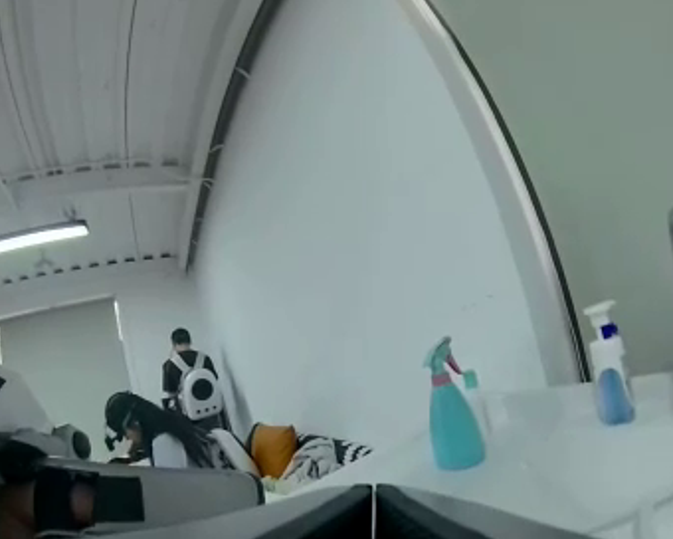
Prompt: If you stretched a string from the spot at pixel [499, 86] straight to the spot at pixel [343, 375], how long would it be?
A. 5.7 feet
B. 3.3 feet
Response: B

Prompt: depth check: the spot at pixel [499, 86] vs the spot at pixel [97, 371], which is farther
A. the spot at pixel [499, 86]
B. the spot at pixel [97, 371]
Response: B

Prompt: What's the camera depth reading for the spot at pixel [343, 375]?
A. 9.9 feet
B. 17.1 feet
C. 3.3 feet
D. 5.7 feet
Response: C

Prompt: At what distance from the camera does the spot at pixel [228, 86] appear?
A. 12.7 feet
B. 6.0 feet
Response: B

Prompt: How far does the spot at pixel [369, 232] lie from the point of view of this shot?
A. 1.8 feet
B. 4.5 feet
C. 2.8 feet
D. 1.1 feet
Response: C

